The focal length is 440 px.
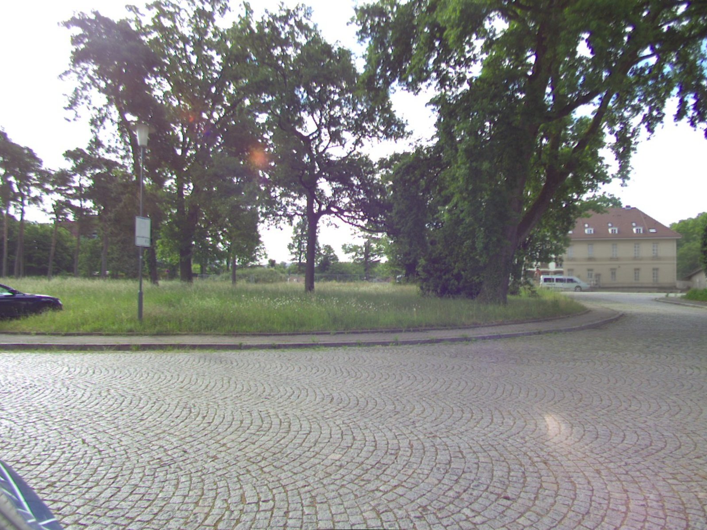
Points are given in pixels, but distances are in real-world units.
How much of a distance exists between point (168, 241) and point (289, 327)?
95.8 ft

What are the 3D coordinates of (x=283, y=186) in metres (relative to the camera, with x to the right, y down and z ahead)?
(-4.05, -4.40, 25.57)

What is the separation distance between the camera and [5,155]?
57921mm

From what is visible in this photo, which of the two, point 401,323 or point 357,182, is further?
point 357,182

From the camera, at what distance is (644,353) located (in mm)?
8696

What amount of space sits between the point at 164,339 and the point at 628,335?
40.5 ft

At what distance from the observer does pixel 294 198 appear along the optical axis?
69.0 feet

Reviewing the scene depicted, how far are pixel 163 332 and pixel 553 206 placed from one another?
2016cm

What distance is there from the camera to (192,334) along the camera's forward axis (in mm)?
11107

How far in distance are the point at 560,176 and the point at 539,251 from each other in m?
24.2

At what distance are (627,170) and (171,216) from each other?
3290cm

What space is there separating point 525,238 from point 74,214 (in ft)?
271

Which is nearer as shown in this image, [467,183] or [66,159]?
[467,183]

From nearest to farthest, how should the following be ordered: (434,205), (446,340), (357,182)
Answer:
1. (446,340)
2. (434,205)
3. (357,182)

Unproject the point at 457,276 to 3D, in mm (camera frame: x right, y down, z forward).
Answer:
(6652, 724, 27965)

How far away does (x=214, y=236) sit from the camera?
1606 inches

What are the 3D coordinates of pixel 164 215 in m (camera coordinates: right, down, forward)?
(-15.54, -3.99, 36.64)

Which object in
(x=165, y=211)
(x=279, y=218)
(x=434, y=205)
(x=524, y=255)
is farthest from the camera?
(x=165, y=211)

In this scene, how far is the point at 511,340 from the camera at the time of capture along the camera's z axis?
443 inches

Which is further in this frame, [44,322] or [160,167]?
[160,167]

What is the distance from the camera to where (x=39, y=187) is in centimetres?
6151

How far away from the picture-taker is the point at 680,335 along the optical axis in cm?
1173

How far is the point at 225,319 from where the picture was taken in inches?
465
